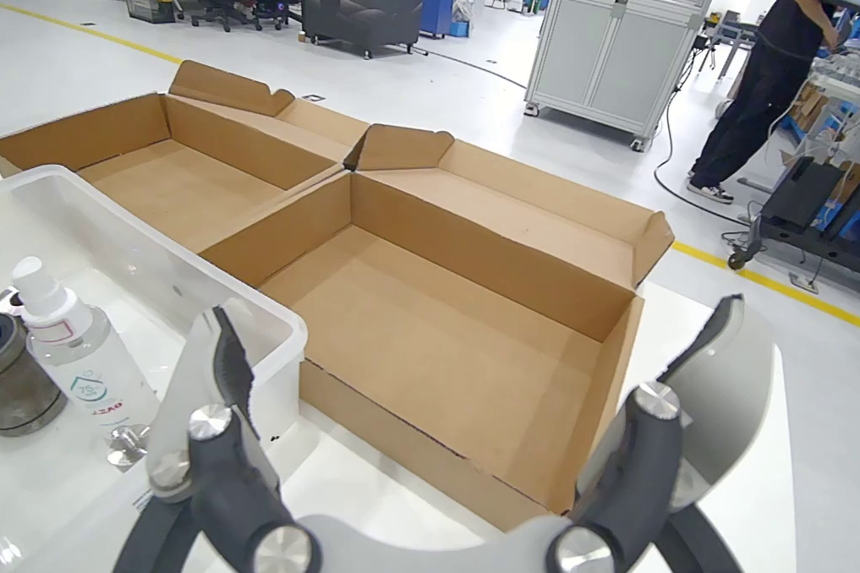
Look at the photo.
The white cap is roughly 2.5 cm across.
The white cap lies at roughly 19.7 cm from the camera.
Judging from the image, the white cap is about 4.2 cm long.
